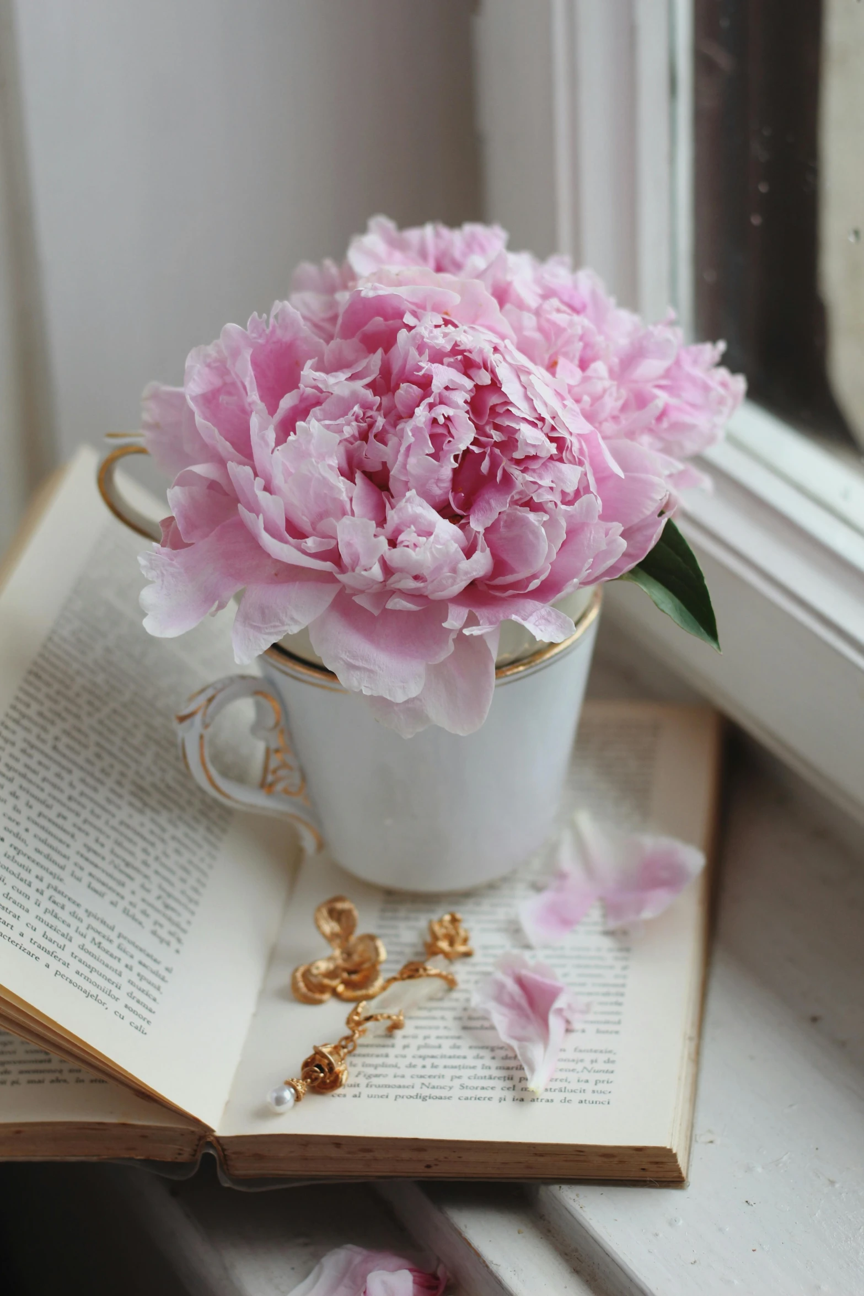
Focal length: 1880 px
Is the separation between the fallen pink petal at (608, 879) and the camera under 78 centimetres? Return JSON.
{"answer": true}
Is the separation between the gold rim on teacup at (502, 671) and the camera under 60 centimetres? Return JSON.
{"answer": true}
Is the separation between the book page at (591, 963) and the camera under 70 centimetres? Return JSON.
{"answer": true}
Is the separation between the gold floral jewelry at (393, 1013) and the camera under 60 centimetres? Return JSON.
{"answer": true}
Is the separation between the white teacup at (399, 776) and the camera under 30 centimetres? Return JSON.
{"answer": false}
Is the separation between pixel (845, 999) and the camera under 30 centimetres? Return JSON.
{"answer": false}
